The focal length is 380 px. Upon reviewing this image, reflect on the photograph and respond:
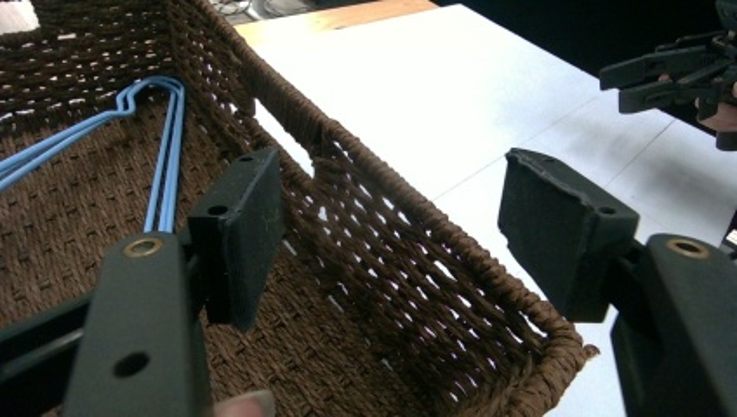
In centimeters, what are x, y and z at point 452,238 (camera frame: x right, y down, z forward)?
(3.4, 1.2, 15.3)

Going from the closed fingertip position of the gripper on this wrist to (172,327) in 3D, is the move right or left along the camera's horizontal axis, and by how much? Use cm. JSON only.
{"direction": "left", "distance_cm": 3.4}

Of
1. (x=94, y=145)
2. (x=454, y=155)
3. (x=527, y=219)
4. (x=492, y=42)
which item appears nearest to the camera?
(x=527, y=219)

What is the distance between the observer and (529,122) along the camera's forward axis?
0.451 metres

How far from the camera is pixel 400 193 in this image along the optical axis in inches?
6.66

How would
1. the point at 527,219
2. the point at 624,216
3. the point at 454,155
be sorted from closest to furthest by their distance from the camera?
the point at 624,216 → the point at 527,219 → the point at 454,155

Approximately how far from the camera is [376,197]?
185 millimetres

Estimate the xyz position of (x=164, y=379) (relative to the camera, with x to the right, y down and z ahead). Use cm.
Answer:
(-2.6, 2.2, 4.8)

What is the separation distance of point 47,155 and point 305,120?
189mm

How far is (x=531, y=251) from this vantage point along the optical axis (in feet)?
0.329

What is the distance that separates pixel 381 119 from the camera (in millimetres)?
401

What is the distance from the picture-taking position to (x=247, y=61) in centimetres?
23.3

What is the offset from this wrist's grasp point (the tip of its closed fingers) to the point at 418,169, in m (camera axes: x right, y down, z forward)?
(0.042, -0.033, 0.250)

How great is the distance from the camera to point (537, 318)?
0.433ft

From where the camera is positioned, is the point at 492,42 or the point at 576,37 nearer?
the point at 492,42

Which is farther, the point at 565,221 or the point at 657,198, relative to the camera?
the point at 657,198

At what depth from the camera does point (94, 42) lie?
0.302 metres

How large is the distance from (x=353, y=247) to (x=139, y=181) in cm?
18.6

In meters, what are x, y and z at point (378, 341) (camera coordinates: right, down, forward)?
(0.006, 0.081, 0.231)

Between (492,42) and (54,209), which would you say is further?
(492,42)

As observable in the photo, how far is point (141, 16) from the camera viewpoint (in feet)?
1.017

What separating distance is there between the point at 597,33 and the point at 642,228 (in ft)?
2.616

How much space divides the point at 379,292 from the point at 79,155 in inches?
10.25

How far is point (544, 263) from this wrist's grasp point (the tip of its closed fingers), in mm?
46

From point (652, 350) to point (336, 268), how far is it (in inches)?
7.08

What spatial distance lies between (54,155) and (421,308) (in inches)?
11.71

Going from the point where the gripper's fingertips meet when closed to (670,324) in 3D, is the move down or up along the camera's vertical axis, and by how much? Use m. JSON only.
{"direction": "down", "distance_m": 0.023}
